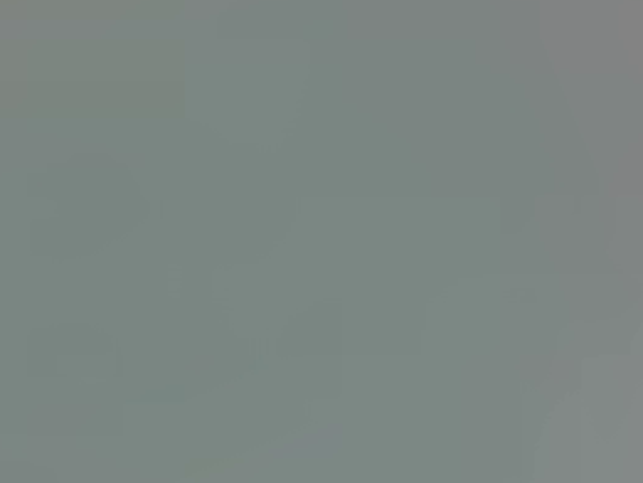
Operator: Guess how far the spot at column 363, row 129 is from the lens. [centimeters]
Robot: 47.6
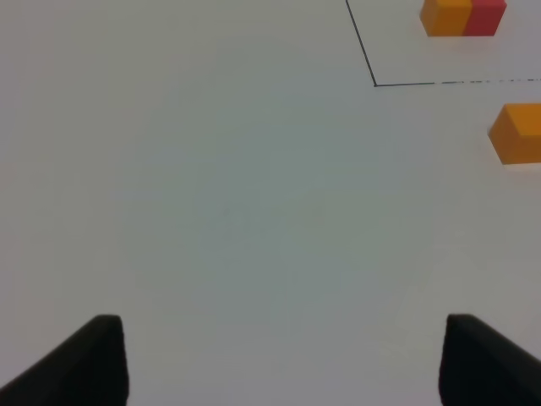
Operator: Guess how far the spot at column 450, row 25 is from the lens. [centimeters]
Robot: 56.4
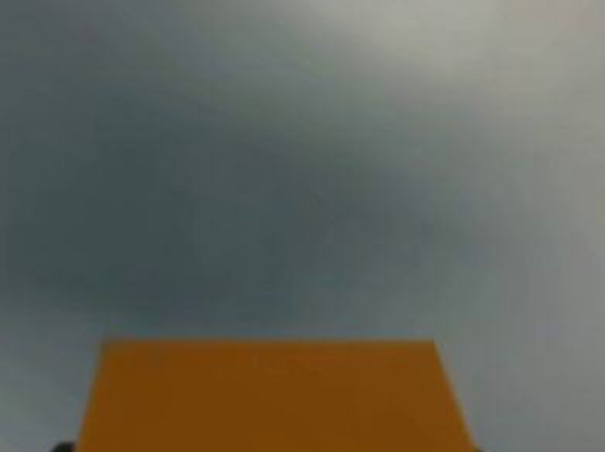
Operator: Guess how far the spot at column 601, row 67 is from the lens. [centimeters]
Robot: 17.6
